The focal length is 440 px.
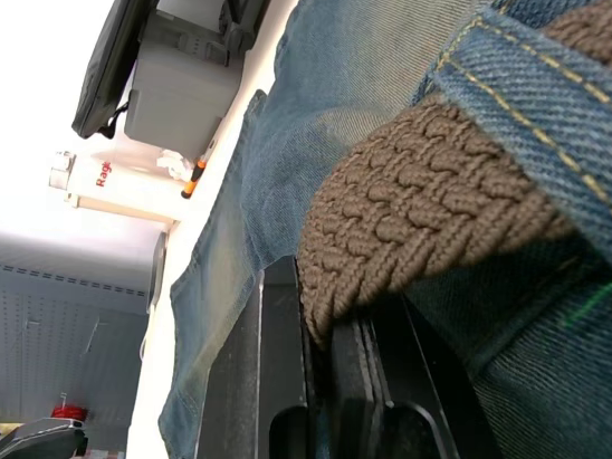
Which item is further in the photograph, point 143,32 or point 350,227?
point 143,32

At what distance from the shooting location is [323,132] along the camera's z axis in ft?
0.553

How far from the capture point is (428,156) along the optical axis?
0.064m

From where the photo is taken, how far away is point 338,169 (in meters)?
0.081

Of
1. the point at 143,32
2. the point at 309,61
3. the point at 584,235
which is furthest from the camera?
the point at 143,32

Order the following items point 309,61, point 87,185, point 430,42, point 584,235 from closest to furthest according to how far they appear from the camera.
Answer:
point 584,235
point 430,42
point 309,61
point 87,185

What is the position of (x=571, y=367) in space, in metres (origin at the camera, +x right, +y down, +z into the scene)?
(0.041, 0.021, 0.068)

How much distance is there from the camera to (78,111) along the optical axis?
0.520 m

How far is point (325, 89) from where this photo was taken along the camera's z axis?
207mm

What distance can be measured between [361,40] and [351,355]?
0.166 metres

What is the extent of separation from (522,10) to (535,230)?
0.138 feet

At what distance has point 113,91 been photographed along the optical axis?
519mm

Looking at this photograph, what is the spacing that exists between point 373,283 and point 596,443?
0.145 ft

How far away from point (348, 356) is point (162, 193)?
2.270 feet

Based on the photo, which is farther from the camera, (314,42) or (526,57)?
(314,42)

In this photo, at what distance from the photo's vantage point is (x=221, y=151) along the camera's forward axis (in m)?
0.557

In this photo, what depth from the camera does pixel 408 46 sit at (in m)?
0.158

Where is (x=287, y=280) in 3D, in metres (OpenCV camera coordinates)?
(-0.003, 0.009, 0.073)

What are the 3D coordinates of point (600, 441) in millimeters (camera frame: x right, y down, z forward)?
(45, 32, 67)

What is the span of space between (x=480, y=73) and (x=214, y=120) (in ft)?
1.782

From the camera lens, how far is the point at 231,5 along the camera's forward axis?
1.648 ft

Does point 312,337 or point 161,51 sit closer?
point 312,337

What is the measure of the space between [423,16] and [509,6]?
85 millimetres
